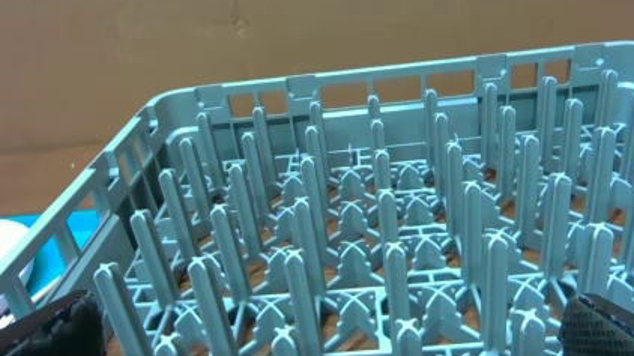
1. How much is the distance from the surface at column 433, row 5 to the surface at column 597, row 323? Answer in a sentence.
It comes to 52.1 centimetres.
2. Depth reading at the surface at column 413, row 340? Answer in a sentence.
That's 20.6 centimetres.
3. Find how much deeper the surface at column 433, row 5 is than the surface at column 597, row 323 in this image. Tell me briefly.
Estimated 46.2 centimetres.
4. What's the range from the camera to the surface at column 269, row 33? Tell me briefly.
Estimated at 57.6 centimetres.
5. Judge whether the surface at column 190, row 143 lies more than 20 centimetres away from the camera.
Yes
